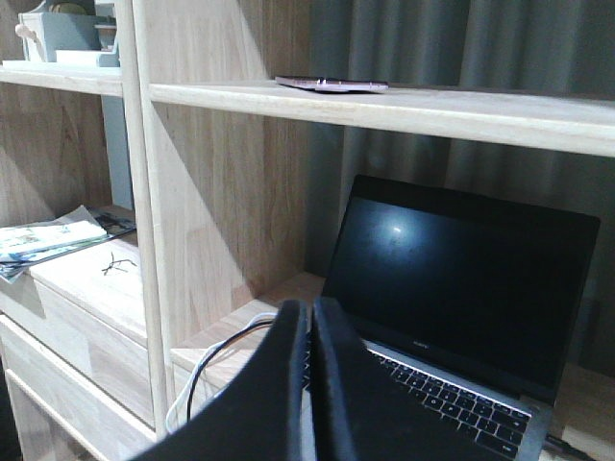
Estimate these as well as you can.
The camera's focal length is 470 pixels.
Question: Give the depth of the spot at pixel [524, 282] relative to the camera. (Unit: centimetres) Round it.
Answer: 54 centimetres.

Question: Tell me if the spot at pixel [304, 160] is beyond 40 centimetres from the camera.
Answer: Yep.

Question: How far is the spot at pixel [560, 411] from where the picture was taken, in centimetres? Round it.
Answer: 54 centimetres.

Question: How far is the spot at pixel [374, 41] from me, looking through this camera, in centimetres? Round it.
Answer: 75 centimetres.

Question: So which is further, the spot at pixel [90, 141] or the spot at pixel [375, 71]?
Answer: The spot at pixel [90, 141].

